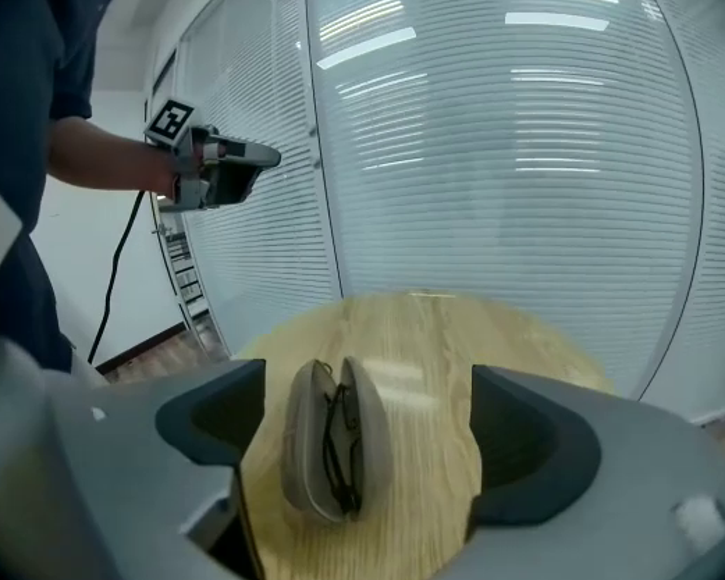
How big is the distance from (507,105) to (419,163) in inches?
10.06

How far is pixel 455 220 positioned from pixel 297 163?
0.53 metres

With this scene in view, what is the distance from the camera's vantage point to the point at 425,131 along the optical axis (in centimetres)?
41.3

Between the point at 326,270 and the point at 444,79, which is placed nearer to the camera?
the point at 444,79

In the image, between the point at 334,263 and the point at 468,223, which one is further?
the point at 334,263

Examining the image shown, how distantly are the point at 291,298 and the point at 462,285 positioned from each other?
2.138 ft

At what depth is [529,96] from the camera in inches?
10.68

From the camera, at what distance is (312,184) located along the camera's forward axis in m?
0.60

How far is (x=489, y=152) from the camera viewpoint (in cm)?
37.3

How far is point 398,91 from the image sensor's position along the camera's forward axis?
388 millimetres

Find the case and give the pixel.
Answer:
[308,447]

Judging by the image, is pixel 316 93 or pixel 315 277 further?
pixel 315 277

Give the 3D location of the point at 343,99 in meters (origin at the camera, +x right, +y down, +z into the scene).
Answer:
(-0.056, -0.536, 0.451)

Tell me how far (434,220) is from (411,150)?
0.19 meters

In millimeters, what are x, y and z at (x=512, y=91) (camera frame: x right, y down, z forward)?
(344, -432, 282)

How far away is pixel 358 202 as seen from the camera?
1.863 feet

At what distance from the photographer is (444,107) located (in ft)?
1.21

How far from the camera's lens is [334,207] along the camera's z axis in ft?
1.99
